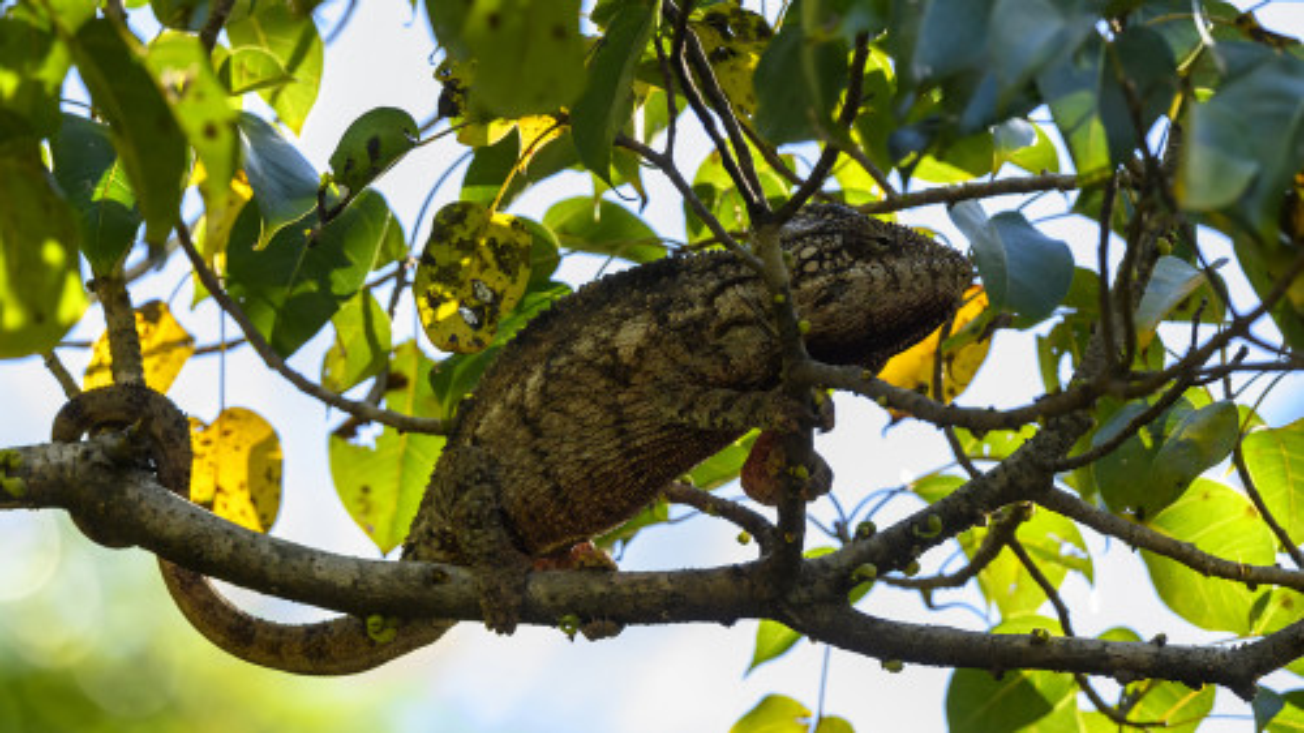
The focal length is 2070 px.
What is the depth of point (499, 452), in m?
0.729
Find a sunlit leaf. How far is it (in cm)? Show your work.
Position in the image: (134, 121)
Opposite edges: (95, 19), (173, 225)
Span in pixels = √((173 - 95)² + (225 - 19)²) = 220 px
True span ≈ 5.3 cm
Distance = focal length × true span / span in pixels = 2070 × 5.3 / 220 = 49.9 cm
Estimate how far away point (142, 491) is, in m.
0.653
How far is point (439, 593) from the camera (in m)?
0.664
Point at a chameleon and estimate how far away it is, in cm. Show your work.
Position in the image: (595, 416)
Opposite edges: (189, 611), (955, 251)
Span in pixels = √((955 - 189)² + (611 - 251)²) = 846 px
True span ≈ 29.9 cm
Distance = focal length × true span / span in pixels = 2070 × 29.9 / 846 = 73.2 cm
